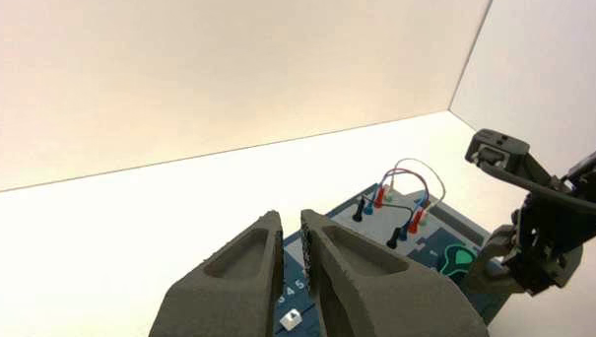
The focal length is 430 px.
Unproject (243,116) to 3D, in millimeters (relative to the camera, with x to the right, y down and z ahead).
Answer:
(-95, -90, 733)

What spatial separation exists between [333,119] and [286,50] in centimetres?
20.5

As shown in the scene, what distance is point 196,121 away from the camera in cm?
69.1

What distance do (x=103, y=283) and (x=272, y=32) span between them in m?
0.433

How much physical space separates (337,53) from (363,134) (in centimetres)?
20.2

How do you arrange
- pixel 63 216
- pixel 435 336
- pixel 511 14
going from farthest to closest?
pixel 511 14
pixel 63 216
pixel 435 336

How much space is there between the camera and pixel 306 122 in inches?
32.13

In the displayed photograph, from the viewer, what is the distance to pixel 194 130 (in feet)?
2.300

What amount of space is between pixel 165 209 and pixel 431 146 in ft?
1.788

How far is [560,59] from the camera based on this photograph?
30.47 inches

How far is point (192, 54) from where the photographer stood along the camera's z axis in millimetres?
613

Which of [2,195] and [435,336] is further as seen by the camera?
[2,195]

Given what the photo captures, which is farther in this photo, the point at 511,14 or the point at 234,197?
the point at 511,14

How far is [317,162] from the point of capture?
793 mm

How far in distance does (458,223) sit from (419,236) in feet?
0.245

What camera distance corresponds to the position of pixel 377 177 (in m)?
0.785

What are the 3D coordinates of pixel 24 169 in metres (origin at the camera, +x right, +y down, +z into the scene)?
(-0.405, 0.003, 0.597)

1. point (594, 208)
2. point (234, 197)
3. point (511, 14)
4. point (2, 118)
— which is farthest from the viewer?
point (511, 14)

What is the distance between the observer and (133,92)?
604 mm

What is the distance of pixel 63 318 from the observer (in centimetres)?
48.5

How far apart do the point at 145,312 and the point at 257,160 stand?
339mm

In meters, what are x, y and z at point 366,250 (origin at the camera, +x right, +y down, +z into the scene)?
(0.017, 0.020, 0.107)
